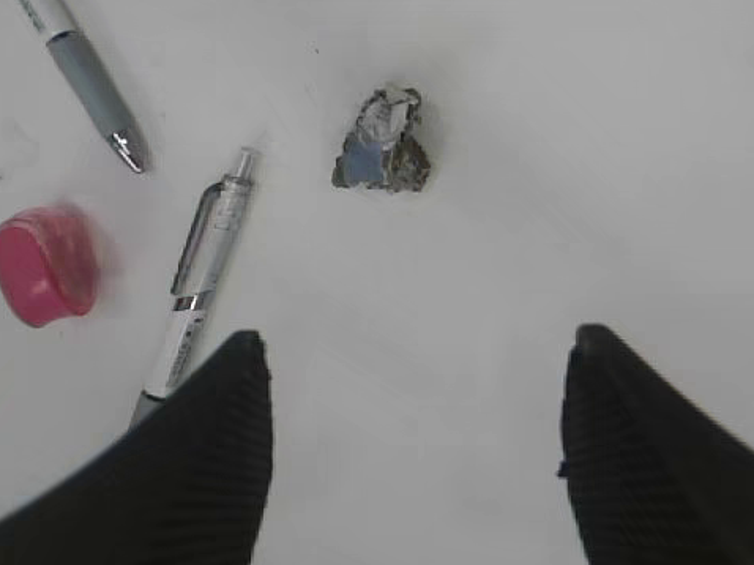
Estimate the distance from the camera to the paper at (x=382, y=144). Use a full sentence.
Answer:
In camera coordinates, the paper at (x=382, y=144) has a depth of 25.6 cm.
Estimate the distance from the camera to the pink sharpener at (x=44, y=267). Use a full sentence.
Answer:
In camera coordinates, the pink sharpener at (x=44, y=267) has a depth of 25.6 cm.
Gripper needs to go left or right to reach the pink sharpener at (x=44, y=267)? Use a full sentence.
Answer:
Relative to the end effector, the pink sharpener at (x=44, y=267) falls on the left.
